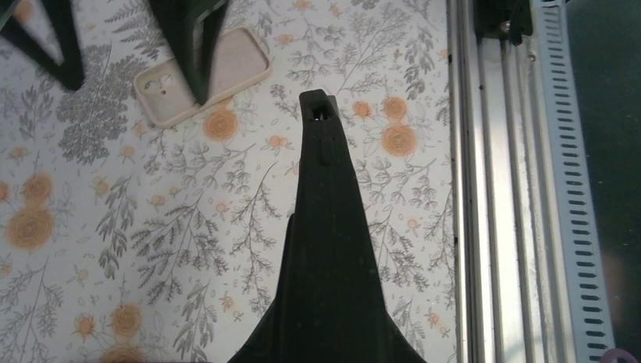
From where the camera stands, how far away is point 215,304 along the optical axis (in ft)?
1.084

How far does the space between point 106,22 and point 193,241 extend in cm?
30.3

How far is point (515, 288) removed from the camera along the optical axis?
34.2cm

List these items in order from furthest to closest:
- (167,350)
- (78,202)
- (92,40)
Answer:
(92,40)
(78,202)
(167,350)

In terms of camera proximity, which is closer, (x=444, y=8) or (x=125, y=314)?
(x=125, y=314)

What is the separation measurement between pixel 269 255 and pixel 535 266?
27.5 centimetres

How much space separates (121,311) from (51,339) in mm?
66

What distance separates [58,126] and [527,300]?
539 mm

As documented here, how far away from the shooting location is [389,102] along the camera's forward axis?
0.399 meters

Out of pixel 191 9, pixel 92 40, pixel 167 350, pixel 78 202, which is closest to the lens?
pixel 191 9

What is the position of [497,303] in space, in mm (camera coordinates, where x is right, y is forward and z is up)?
(179, 339, -123)

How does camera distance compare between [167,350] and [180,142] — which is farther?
[180,142]

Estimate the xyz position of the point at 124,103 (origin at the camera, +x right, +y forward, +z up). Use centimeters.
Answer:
(-22.7, 38.6, 9.0)

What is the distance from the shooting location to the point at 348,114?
392 mm

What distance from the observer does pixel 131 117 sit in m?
0.382

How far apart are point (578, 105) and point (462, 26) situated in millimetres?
170

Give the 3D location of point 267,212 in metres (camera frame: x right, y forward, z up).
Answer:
(-0.056, 0.357, -0.032)

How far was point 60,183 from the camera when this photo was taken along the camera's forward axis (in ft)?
1.175

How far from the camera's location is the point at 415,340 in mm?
328

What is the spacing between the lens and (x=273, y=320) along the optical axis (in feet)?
0.210

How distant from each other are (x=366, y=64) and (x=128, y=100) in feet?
0.933

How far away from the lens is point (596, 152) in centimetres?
38.4
